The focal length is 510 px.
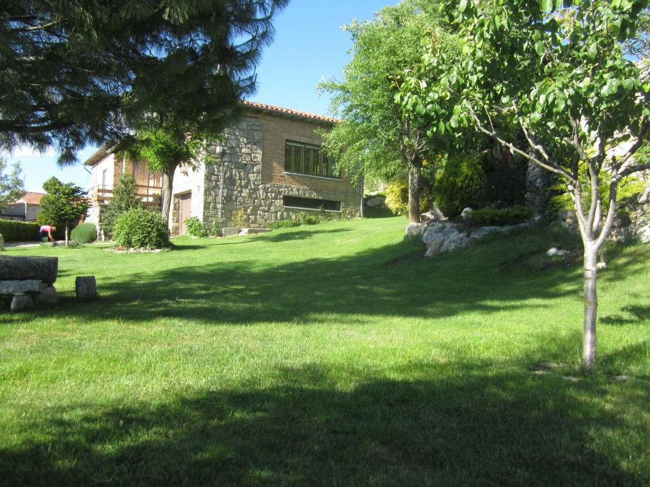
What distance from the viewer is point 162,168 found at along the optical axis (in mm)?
18656

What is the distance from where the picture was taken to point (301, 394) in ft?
12.1

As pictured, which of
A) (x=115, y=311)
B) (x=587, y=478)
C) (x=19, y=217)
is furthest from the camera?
(x=19, y=217)

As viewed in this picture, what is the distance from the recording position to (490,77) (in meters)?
4.69

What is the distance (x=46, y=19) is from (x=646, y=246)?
32.5 ft

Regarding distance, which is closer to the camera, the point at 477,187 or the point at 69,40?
the point at 69,40

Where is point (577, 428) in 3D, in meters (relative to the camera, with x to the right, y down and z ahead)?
(1.54, 1.13, 3.11)

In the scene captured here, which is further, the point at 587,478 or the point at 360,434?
the point at 360,434

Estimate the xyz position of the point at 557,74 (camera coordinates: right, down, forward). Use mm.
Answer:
(1875, -1363, 4105)

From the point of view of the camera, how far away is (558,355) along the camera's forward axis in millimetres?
4812

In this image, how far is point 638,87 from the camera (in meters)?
3.69

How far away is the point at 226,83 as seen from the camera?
21.4ft

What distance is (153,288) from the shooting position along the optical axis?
9.47 m

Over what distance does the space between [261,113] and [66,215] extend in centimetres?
1018

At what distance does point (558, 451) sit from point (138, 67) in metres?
5.72

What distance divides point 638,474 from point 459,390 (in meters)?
1.37

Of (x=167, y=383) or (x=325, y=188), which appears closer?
(x=167, y=383)

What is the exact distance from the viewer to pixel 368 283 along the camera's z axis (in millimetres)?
10008

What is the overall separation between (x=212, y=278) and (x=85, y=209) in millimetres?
15963

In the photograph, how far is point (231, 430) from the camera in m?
3.01

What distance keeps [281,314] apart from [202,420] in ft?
12.6

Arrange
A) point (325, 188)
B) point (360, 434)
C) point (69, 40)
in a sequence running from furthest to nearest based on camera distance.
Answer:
point (325, 188) > point (69, 40) > point (360, 434)

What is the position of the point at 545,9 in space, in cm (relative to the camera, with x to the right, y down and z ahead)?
(156, -166, 361)
